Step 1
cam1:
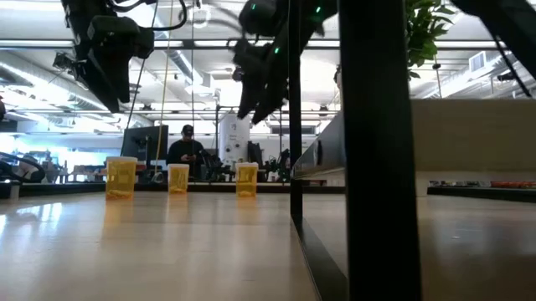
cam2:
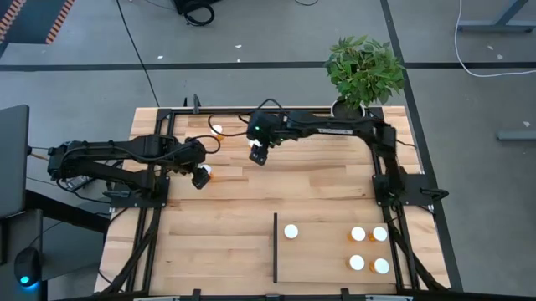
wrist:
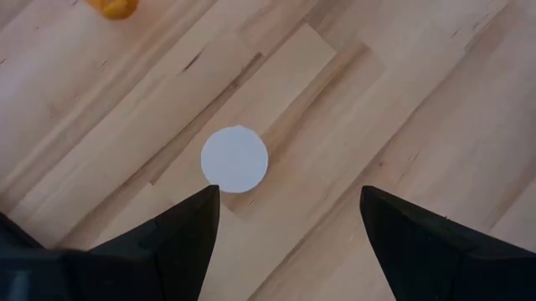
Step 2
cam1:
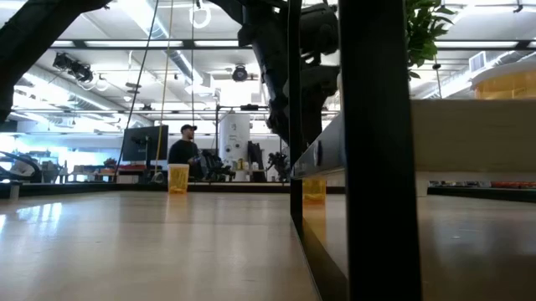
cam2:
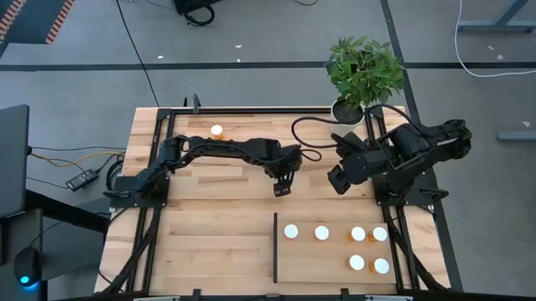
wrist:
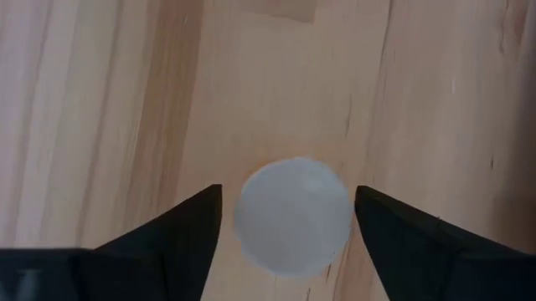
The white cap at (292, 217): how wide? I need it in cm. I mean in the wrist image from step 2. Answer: 4.4 cm
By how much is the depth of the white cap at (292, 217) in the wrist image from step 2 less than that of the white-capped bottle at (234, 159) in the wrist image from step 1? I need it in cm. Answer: 8.6 cm
